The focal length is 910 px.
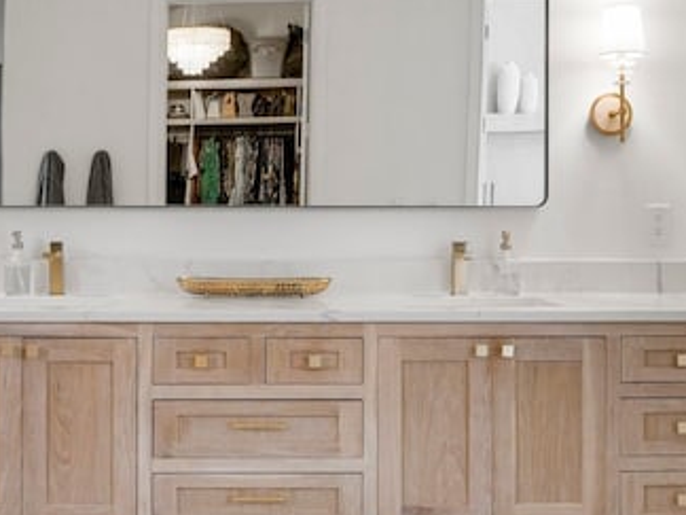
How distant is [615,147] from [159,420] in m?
1.59

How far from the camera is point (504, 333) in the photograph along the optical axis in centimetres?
233

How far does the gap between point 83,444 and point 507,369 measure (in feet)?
3.50

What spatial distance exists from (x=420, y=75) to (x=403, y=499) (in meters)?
1.21

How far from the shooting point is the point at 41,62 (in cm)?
262

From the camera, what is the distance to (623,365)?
236 cm

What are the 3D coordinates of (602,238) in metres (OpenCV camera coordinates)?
(0.78, -0.06, 2.84)

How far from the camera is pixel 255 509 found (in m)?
2.28

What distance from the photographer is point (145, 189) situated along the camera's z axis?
2.68 metres

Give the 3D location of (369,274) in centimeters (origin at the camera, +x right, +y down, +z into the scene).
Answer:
(8, 5, 278)

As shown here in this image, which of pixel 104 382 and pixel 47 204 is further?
pixel 47 204

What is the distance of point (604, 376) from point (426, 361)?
1.45ft

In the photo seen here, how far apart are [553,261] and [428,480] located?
2.78ft

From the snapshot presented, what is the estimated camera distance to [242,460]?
2.27m

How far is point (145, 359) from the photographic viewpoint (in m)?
2.25

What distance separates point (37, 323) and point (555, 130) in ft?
5.30

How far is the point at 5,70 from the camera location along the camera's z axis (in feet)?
8.58

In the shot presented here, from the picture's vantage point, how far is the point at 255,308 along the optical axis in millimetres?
2343

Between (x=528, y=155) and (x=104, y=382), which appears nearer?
(x=104, y=382)

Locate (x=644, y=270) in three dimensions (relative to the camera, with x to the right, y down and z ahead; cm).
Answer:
(90, 3, 284)

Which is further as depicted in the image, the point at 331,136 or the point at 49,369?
the point at 331,136
